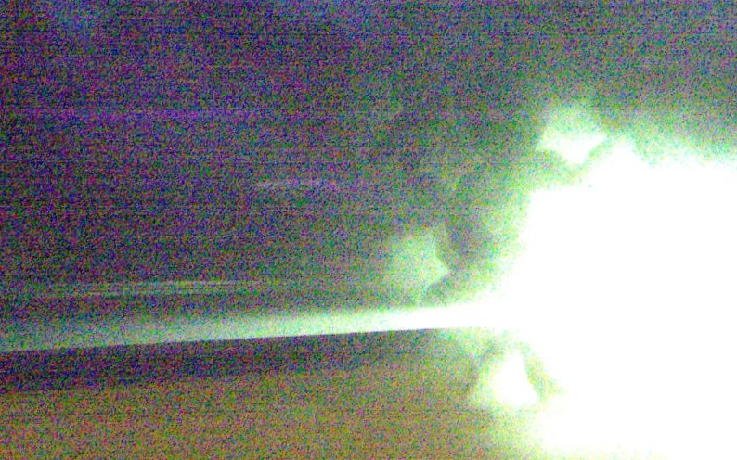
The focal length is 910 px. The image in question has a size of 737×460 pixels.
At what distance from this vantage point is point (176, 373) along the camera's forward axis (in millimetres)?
3145

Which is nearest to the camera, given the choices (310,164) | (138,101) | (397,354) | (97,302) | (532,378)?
(532,378)

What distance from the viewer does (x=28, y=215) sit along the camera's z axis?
58.7 metres

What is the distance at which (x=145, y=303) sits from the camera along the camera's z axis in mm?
21959

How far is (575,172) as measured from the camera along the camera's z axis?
43.4m

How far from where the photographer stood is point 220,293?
1038 inches

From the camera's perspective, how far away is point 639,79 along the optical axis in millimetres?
42361

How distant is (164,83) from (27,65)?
11140 millimetres

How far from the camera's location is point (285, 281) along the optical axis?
2305 centimetres

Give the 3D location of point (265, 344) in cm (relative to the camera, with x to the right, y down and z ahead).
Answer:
(-49, 54, 451)

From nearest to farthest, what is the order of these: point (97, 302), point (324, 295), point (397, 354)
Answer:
1. point (397, 354)
2. point (97, 302)
3. point (324, 295)

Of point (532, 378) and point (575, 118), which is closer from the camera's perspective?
point (532, 378)

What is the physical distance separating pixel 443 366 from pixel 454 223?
220 ft

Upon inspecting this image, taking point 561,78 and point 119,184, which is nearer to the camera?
point 561,78

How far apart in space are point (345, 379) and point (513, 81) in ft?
143

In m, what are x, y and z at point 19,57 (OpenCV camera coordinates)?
(-21.67, -10.35, 58.61)

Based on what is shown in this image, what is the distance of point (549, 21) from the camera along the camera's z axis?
43.3m

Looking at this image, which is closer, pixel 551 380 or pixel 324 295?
pixel 551 380

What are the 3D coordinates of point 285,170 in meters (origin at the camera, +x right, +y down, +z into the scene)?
(-5.38, -3.84, 60.77)

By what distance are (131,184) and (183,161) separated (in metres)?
3.58

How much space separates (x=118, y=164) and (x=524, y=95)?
23981mm

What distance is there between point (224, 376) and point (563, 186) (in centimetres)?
4185

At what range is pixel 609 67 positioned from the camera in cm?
4271
